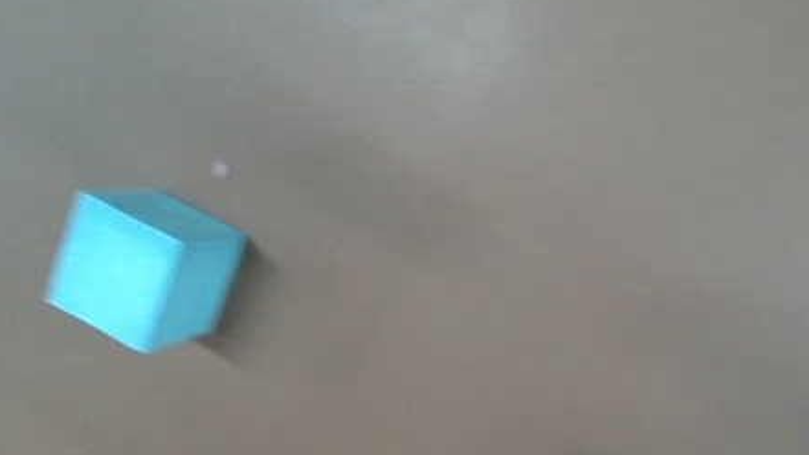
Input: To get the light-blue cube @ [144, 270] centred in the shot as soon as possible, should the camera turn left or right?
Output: left
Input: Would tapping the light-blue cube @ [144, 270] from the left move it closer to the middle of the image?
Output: yes
